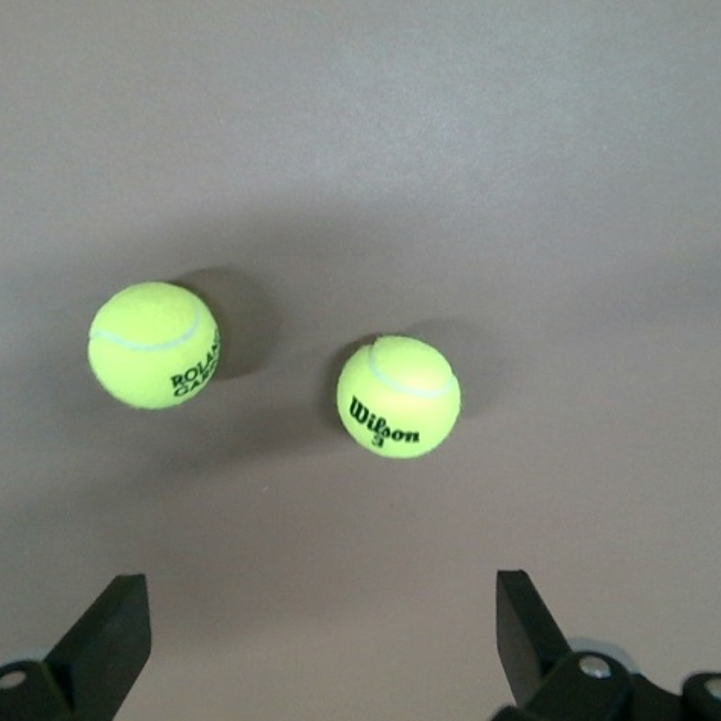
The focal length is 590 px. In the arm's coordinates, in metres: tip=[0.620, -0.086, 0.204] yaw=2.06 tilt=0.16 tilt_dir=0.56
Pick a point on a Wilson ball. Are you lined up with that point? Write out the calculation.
Wilson ball: pixel (398, 397)
Spot straight below the gripper: (334, 391)
Error right in the picture ≈ 0.033 m
Error up in the picture ≈ 0.005 m
Picture right, in the arm's axes = (cos(yaw), sin(yaw)) = (cos(2.06), sin(2.06)) = (-0.470, 0.883)
Picture up, in the arm's axes = (-sin(yaw), cos(yaw)) = (-0.883, -0.470)
Move = error right × picture right + error up × picture up = 0.033 × (-0.470, 0.883) + 0.005 × (-0.883, -0.470) = (-0.020, 0.027) m
New position = tip + move = (0.620, -0.086) + (-0.020, 0.027) = (0.600, -0.059) m
Distance to move = √((-0.020)² + 0.027²) = 0.034 m
Lined up (within 0.02 m)? 0.034 ≥ 0.02, so no
